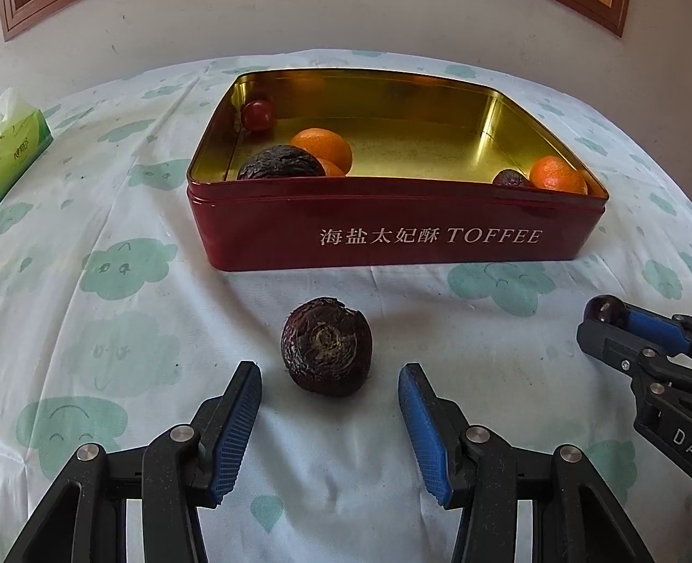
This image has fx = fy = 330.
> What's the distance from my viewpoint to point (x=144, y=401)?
11.3 centimetres
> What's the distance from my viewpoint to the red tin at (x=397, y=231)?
15.1 centimetres
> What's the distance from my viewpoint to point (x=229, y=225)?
13.7 centimetres
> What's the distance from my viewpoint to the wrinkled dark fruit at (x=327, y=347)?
11.6 centimetres
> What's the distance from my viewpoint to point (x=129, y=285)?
14.8 centimetres
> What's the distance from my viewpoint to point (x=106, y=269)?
15.3 centimetres
